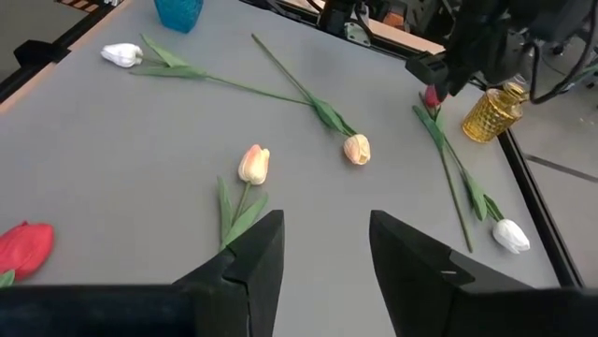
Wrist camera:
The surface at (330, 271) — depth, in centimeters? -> about 32.0 cm
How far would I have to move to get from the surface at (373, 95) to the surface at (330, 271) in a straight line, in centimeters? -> about 34.1 cm
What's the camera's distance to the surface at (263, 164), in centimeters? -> about 35.0 cm
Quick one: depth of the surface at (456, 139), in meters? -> about 0.534 m
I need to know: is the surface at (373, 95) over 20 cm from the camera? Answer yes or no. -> yes
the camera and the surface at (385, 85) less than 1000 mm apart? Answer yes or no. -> yes
